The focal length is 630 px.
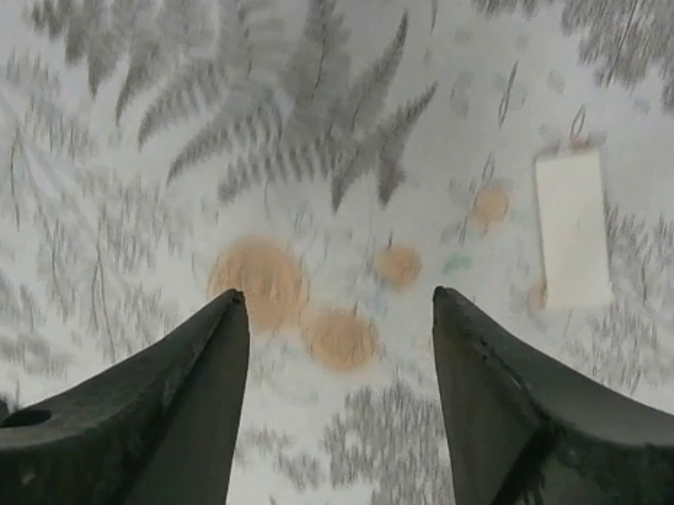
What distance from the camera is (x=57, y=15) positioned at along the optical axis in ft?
0.769

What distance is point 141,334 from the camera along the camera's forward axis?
0.268 metres

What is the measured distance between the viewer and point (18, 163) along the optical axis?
0.252 meters

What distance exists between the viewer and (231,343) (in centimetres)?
13.3

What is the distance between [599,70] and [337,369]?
0.155 meters

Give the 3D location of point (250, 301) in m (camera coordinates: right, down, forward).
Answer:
(-0.036, 0.020, 0.260)

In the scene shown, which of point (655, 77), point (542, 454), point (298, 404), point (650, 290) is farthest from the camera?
point (298, 404)

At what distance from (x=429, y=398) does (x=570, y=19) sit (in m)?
0.158

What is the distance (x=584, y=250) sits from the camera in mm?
240

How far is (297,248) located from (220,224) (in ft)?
0.106

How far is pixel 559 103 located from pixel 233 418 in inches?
6.58

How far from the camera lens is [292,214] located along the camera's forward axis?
249mm

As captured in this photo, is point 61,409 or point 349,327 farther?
point 349,327

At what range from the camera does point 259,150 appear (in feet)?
0.796

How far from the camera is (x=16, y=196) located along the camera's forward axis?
255 millimetres

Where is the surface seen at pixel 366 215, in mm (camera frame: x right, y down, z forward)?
(12, -15, 246)

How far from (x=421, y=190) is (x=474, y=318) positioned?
0.129m

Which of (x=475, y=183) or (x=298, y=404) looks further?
(x=298, y=404)

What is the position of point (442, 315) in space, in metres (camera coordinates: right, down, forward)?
(0.024, 0.014, 0.142)

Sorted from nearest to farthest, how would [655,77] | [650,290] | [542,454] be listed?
1. [542,454]
2. [655,77]
3. [650,290]

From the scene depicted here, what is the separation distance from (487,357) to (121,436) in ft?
0.181

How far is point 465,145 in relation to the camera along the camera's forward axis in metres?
0.236

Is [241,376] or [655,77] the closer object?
[241,376]
